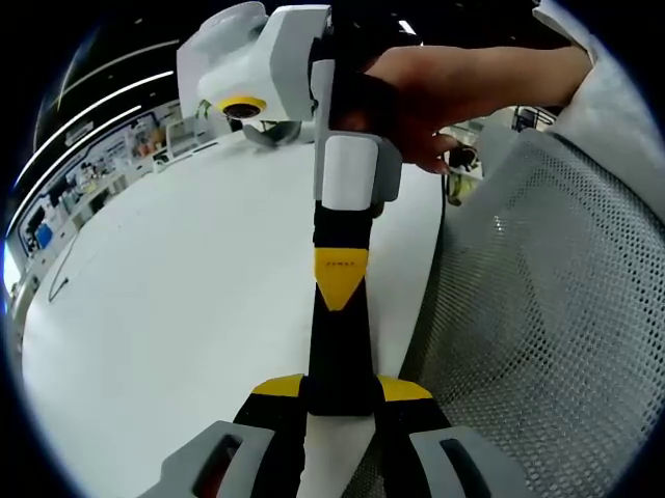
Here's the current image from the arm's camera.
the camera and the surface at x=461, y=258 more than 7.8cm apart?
Yep.
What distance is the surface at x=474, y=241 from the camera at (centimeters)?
17.9cm.
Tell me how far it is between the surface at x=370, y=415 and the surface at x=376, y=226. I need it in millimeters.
187mm.
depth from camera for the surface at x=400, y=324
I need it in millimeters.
152mm.
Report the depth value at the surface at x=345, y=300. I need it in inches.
4.8in.
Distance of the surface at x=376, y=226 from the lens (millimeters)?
237mm.
